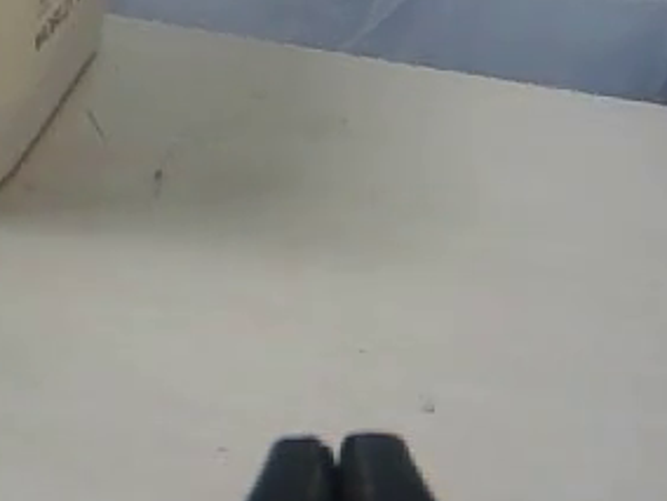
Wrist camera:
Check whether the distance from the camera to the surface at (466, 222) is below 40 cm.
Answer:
nope
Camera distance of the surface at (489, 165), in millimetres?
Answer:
Estimated at 590 mm.
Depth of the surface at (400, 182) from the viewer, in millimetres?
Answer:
About 563 mm from the camera.
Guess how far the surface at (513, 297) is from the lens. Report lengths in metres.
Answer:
Approximately 0.490 m.
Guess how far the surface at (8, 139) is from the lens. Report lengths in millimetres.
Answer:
About 488 mm.
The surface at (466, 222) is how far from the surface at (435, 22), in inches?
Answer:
It comes to 11.7 in.
